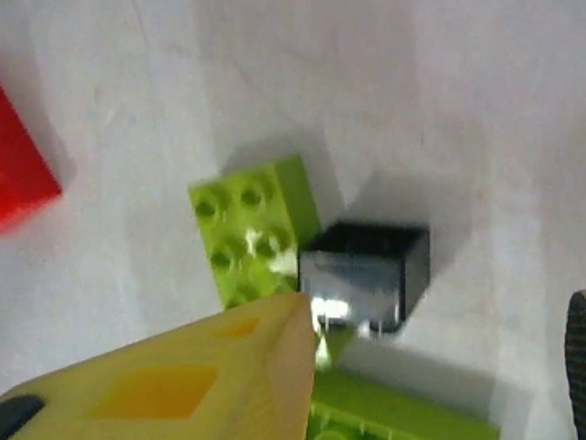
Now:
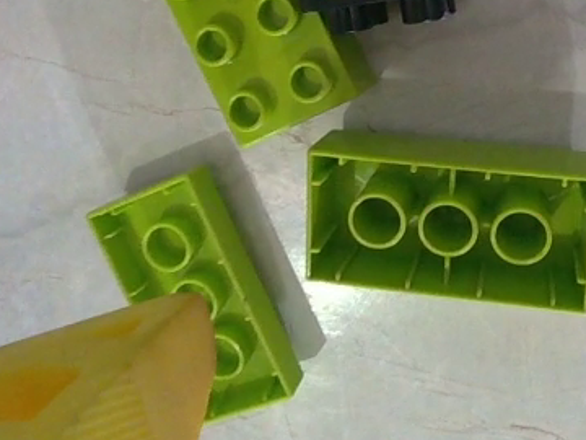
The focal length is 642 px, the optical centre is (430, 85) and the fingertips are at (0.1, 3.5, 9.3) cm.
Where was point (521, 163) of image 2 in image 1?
out of view
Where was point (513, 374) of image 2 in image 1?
out of view
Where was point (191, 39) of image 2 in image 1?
[222, 298]
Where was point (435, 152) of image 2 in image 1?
[382, 409]
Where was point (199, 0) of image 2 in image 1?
[232, 276]
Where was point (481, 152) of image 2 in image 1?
[415, 417]
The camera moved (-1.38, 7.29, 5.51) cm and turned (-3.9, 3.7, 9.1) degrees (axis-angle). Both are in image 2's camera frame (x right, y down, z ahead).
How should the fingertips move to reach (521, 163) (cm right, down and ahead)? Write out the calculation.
In image 1: out of view, so can't triangulate
Estimated depth ≈ 13.9 cm
Right of the camera = (x − centre x) × depth ÷ focal length = (521 − 430) × 13.9 ÷ 642 = 2.0 cm
Down from the camera = (y − centre y) × depth ÷ focal length = (163 − 85) × 13.9 ÷ 642 = 1.7 cm
Offset = (right, down, depth) − fingertips = (2.0, 1.7, 13.9) − (0.1, 3.5, 9.3) = (1.9, -1.8, 4.6) cm
If I closed now, would that point be between the fingertips? no
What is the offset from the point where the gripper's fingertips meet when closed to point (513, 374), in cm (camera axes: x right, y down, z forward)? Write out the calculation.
In image 1: out of view, so can't triangulate
Estimated depth ≈ 16.8 cm
Right of the camera = (x − centre x) × depth ÷ focal length = (513 − 430) × 16.8 ÷ 642 = 2.2 cm
Down from the camera = (y − centre y) × depth ÷ focal length = (374 − 85) × 16.8 ÷ 642 = 7.6 cm
Offset = (right, down, depth) − fingertips = (2.2, 7.6, 16.8) − (0.1, 3.5, 9.3) = (2.1, 4.1, 7.5) cm
If I closed now, would that point be between the fingertips? no
